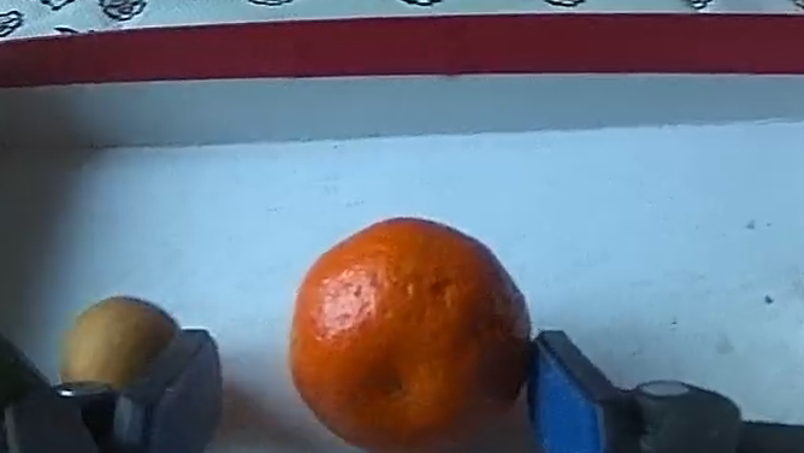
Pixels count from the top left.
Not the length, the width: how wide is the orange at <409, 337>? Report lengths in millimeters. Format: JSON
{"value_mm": 41}

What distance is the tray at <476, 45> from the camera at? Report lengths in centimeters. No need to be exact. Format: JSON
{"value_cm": 23}

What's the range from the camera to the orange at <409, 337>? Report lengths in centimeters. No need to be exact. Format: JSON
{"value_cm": 14}

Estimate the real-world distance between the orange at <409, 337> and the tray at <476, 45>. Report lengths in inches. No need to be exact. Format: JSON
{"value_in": 4}

